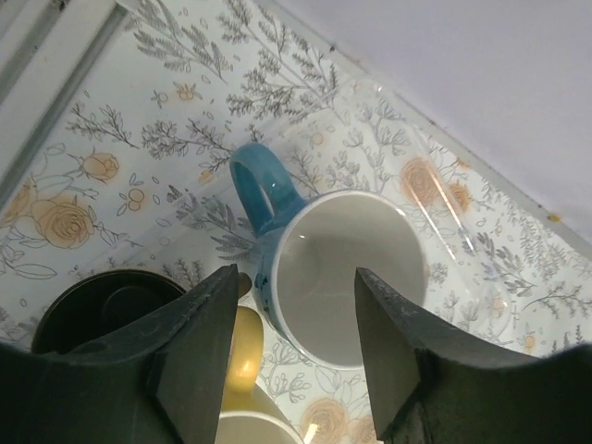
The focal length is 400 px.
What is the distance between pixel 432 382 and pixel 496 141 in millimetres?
309

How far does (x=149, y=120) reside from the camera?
0.25 meters

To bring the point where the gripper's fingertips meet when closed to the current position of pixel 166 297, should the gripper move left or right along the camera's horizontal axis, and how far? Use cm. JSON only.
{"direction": "left", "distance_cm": 5.4}

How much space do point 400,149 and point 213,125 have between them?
149mm

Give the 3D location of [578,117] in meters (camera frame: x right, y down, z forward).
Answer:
(0.186, -0.068, 0.257)

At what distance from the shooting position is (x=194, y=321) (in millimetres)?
90

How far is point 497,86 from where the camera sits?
26.4 cm

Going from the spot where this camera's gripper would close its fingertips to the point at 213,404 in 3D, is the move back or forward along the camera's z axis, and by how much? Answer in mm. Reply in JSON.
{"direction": "back", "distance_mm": 43}

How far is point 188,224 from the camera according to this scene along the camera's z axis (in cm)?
25.6

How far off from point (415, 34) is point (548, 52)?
78 millimetres

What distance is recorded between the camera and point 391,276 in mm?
205

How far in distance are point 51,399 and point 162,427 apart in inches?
1.17

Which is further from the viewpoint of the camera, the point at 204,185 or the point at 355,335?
the point at 204,185

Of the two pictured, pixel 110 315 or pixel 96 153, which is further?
pixel 96 153

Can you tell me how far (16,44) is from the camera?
0.23 m

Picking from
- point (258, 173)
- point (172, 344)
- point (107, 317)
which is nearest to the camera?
point (172, 344)

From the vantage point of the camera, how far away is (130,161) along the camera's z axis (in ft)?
0.80

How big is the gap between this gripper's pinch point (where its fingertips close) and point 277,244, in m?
0.02

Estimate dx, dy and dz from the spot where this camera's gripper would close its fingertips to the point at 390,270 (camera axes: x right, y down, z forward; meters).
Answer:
(0.050, 0.005, 0.057)

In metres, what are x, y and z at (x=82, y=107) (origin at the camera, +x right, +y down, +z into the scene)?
(-0.126, -0.068, 0.236)

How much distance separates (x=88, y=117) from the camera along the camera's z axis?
0.24 metres

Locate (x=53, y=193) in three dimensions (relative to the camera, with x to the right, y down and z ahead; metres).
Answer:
(-0.140, -0.016, 0.229)

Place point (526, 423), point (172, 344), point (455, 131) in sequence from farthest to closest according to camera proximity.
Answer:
point (455, 131), point (172, 344), point (526, 423)

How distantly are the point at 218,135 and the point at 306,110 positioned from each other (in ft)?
0.22

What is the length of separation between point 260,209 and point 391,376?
117 mm

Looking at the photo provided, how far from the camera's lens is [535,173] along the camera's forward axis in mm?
339

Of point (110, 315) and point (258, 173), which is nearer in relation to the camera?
point (110, 315)
